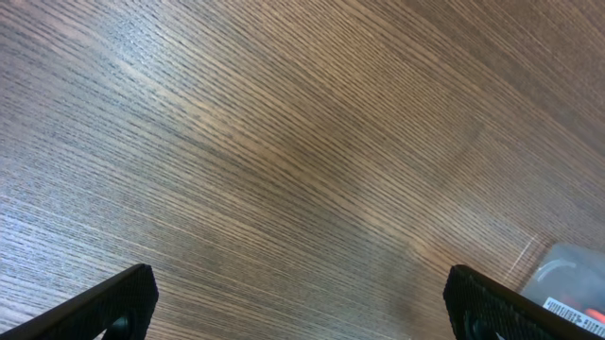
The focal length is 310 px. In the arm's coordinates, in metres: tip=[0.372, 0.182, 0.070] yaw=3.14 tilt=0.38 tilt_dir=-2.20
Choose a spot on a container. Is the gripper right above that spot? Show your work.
Container: pixel (577, 269)
Going straight down, the gripper lands at: (268, 209)
Error right in the picture ≈ 0.248 m
Error up in the picture ≈ -0.066 m
Picture right, in the arm's axes = (cos(yaw), sin(yaw)) = (cos(3.14), sin(3.14)) = (-1.000, 0.002)
Picture up, in the arm's axes = (-sin(yaw), cos(yaw)) = (-0.002, -1.000)
Move = error right × picture right + error up × picture up = 0.248 × (-1.000, 0.002) + (-0.066) × (-0.002, -1.000) = (-0.248, 0.066) m
New position = tip + move = (0.372, 0.182) + (-0.248, 0.066) = (0.124, 0.248) m
Distance to move = √((-0.248)² + 0.066²) = 0.257 m
Lined up (within 0.02 m)? 0.257 ≥ 0.02, so no
